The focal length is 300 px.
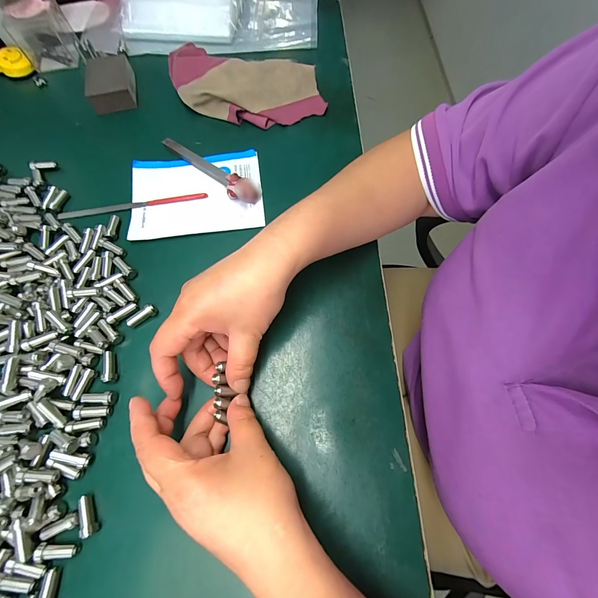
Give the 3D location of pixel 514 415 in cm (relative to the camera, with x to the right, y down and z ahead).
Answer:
(13.7, 7.5, 19.5)

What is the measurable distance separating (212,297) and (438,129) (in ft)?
0.792

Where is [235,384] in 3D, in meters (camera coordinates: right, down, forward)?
(-0.049, 0.066, 0.234)

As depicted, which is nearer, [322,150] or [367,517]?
[367,517]

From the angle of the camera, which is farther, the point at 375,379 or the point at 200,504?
the point at 375,379

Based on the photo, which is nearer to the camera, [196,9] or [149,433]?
[149,433]

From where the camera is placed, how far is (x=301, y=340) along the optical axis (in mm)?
270

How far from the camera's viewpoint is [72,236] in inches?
12.18

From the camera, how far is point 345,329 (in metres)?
0.273

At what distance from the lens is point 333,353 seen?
265 mm

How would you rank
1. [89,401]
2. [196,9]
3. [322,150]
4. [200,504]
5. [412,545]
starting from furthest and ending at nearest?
1. [196,9]
2. [322,150]
3. [89,401]
4. [412,545]
5. [200,504]

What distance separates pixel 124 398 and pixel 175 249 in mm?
144

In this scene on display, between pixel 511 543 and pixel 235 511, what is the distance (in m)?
0.162

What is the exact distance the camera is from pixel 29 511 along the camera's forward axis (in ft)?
0.714

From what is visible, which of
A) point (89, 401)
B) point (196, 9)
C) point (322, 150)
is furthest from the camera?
point (196, 9)

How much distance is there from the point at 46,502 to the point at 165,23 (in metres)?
0.558

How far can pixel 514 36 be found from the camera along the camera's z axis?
1103mm

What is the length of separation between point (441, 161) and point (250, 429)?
0.267m

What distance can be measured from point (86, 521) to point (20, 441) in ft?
0.280

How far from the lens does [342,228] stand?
24.5 centimetres

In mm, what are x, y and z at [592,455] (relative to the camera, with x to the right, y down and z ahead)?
(152, 81, 159)

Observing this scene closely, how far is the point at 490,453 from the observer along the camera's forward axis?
19.8 centimetres

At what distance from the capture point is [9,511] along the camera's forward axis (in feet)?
0.708
